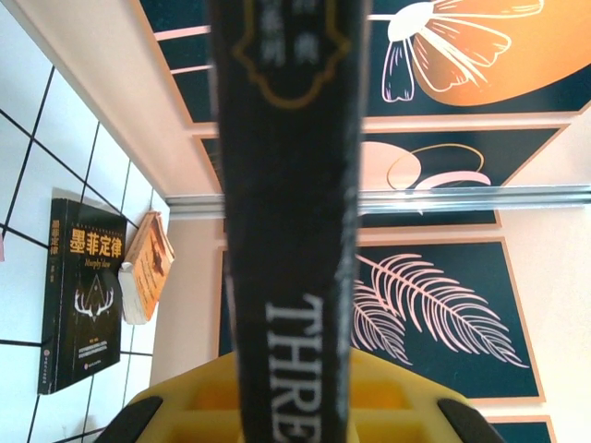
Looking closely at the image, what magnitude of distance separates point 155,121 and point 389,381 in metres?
0.582

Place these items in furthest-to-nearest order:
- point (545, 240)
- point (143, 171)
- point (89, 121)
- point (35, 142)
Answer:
1. point (545, 240)
2. point (143, 171)
3. point (89, 121)
4. point (35, 142)

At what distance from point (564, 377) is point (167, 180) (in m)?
0.860

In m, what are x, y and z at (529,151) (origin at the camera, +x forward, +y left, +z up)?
(0.675, -0.440, 0.134)

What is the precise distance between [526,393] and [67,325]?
77.3cm

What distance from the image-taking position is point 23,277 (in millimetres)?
360

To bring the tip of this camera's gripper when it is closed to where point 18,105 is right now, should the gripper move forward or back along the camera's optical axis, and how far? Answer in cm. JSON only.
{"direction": "forward", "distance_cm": 26.5}

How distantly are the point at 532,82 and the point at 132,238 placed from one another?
64.5 centimetres

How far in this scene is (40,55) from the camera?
0.390 meters

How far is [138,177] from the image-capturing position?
2.061 ft

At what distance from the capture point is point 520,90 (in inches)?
20.60

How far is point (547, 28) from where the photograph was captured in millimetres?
428

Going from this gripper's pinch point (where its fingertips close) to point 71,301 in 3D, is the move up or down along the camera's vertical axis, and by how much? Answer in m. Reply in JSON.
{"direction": "down", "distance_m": 0.054}

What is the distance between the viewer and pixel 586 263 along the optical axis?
2.527 feet

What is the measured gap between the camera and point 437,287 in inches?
30.15

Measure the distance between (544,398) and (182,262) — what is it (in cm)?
75.7

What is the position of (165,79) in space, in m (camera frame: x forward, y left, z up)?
(0.487, 0.172, 0.193)

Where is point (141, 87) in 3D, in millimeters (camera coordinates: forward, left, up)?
(497, 208, 187)

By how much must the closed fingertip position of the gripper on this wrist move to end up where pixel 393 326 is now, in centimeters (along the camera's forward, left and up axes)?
(64.7, -20.2, -17.4)

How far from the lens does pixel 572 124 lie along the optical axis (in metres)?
0.600

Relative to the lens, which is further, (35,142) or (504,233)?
(504,233)

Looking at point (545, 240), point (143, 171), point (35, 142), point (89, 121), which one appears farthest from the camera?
point (545, 240)

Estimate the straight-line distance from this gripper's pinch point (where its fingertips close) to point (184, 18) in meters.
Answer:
0.428

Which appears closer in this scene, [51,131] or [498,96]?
[51,131]

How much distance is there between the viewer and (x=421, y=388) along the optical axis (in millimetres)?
66

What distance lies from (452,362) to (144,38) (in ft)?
2.447

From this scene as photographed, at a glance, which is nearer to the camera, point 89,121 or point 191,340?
point 89,121
